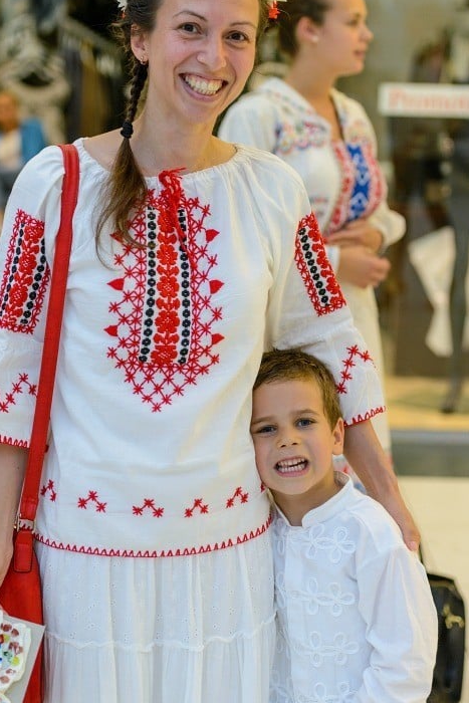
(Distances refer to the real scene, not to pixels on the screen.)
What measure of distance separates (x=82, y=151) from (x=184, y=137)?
5.3 inches

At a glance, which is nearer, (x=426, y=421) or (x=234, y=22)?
(x=234, y=22)

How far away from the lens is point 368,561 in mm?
1684

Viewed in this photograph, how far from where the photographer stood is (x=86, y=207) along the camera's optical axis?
1.59m

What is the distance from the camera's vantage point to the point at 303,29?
2.70 metres

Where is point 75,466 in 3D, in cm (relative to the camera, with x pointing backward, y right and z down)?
(-159, -20, 15)

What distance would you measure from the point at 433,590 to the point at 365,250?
2.38 feet

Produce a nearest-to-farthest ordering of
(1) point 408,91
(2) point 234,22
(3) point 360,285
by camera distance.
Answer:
(2) point 234,22, (3) point 360,285, (1) point 408,91

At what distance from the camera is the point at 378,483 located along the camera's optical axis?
1805mm

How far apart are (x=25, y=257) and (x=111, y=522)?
35cm

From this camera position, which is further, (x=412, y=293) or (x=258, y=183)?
(x=412, y=293)

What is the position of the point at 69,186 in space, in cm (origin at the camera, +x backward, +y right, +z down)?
(-159, -21, -21)

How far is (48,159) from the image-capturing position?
1604 mm

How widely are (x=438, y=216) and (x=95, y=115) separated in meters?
2.67

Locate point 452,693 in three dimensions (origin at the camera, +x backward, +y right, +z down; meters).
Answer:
(-2.76, 0.47, 0.74)

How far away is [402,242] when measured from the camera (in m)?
5.30

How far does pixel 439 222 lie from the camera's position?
5.29 meters

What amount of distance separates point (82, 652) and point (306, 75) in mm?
1481

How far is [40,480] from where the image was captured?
1.64 m

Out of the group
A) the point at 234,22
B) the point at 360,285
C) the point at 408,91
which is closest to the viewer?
the point at 234,22

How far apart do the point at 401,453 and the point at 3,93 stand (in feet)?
14.1

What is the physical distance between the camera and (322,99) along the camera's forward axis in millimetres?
2720
